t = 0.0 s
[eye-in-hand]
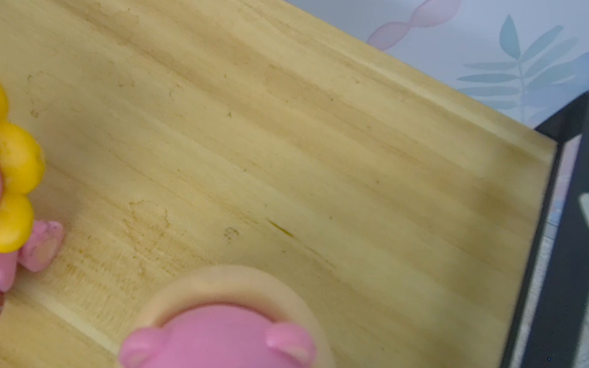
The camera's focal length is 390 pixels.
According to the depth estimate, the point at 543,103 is 47.6 cm from the camera.
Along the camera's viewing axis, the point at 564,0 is 38.9 cm out.
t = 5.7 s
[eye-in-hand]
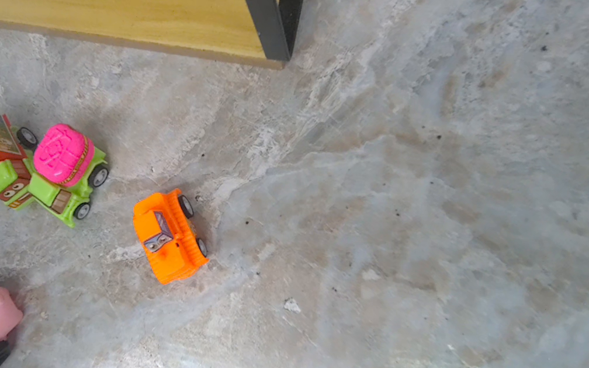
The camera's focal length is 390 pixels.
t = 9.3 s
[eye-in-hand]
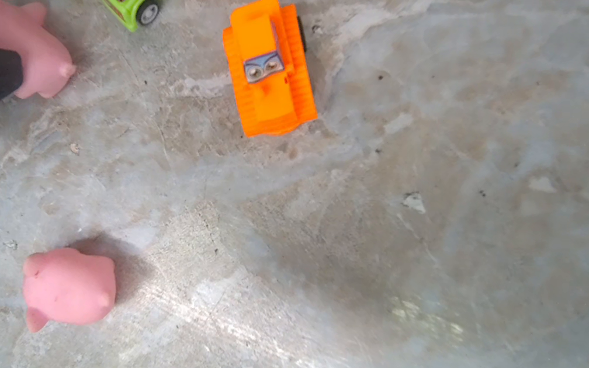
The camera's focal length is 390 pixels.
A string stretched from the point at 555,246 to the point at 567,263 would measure 0.7 cm.
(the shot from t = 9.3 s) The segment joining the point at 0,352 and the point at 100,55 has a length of 15.6 cm.
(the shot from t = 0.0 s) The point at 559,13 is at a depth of 40.0 cm.
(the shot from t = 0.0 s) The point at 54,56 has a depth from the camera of 14.0 cm.
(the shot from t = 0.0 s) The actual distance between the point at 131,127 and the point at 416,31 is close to 38.2 cm.
